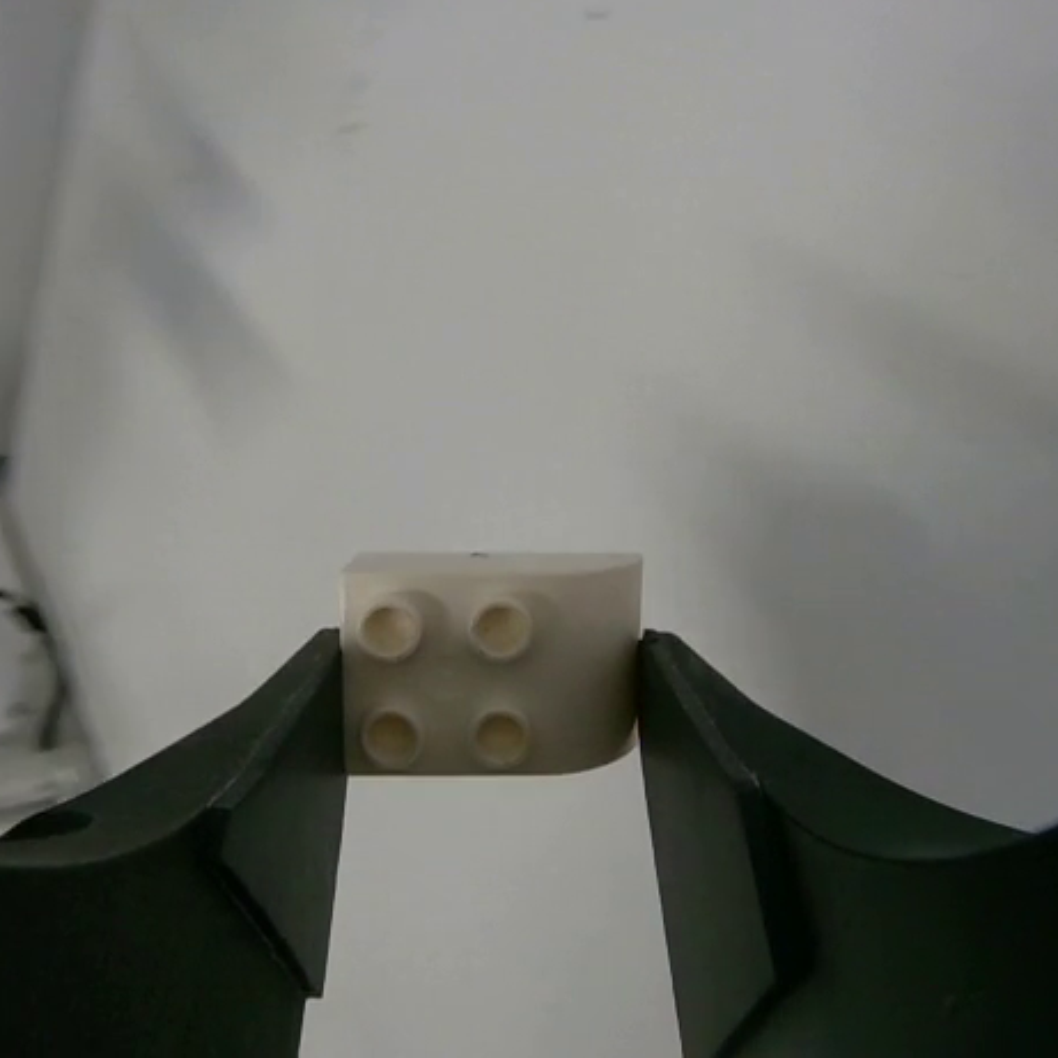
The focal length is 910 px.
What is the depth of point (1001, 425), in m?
0.20
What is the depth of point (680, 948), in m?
0.11
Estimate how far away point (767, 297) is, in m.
0.24
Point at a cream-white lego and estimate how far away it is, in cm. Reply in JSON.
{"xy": [489, 662], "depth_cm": 13.0}
